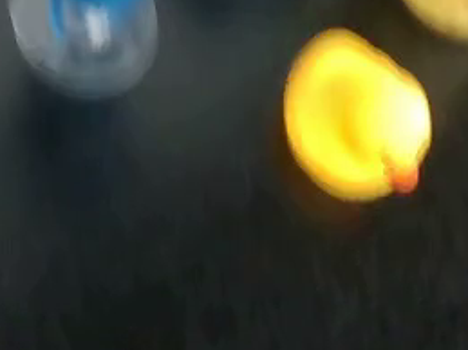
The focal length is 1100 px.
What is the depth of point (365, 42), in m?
0.428
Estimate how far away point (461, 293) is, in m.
0.396
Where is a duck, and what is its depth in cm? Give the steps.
Position in the image: (356, 109)
Endpoints: (284, 115), (429, 115)
Apparent span = 429 - 284 = 145 px
Physical span: about 5.3 cm
Depth = focal length * physical span / apparent span = 1100 * 5.3 / 145 = 40.2 cm
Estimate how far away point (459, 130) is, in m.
0.420
